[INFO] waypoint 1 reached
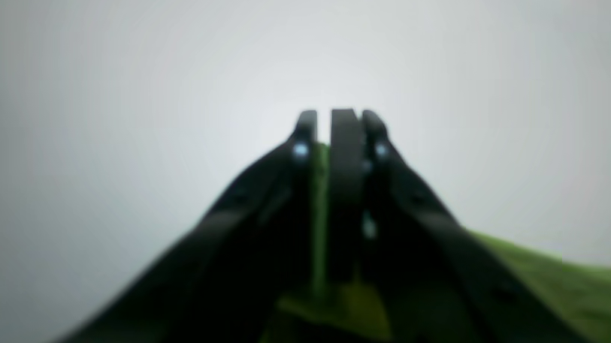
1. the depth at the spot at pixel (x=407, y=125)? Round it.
22 centimetres
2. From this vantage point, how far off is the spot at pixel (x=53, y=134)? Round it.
23 centimetres
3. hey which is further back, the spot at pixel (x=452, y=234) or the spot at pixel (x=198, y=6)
the spot at pixel (x=198, y=6)
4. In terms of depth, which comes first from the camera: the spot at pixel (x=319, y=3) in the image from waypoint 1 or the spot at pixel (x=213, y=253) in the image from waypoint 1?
the spot at pixel (x=213, y=253) in the image from waypoint 1
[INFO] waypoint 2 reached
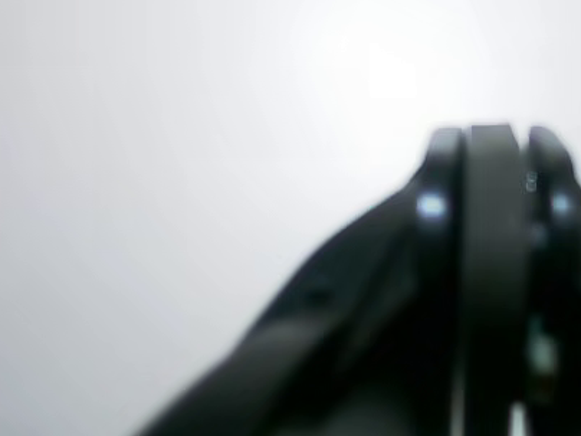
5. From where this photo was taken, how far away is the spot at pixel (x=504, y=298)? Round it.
9 centimetres
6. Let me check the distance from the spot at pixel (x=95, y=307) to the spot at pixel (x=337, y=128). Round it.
7 centimetres
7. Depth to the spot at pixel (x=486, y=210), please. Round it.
10 centimetres
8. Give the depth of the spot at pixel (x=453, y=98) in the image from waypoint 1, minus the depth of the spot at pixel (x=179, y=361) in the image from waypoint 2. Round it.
4 centimetres
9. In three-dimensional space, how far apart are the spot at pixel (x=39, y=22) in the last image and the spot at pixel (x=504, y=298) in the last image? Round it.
18 centimetres
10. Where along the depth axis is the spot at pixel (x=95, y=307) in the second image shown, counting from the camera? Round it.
20 centimetres
